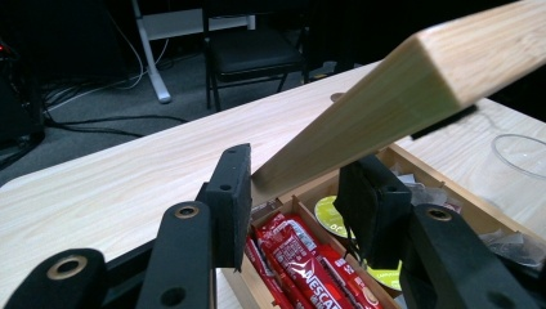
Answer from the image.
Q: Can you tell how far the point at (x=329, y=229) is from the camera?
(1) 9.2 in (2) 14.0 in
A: (1)
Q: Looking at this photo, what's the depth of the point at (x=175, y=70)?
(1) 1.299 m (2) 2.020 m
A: (2)
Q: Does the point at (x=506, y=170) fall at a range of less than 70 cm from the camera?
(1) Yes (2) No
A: (1)
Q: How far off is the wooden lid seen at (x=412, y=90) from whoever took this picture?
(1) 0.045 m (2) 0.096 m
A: (1)
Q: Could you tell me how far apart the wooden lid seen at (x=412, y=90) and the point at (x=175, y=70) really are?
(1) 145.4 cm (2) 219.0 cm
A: (2)
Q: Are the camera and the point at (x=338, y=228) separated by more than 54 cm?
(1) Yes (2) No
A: (2)
